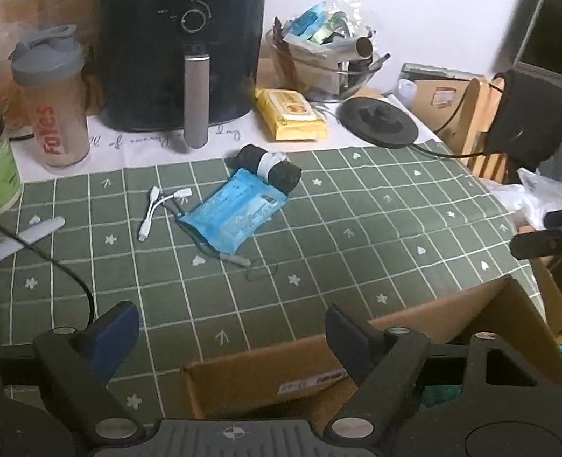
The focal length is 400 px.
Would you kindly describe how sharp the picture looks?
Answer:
The picture is somewhat soft, with fine details and small lettering looking blurry.
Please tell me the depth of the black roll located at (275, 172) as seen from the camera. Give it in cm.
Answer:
52.4
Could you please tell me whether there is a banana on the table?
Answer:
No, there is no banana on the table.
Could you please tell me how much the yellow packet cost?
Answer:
I'm afraid I can't tell the price of the yellow packet from the photo.
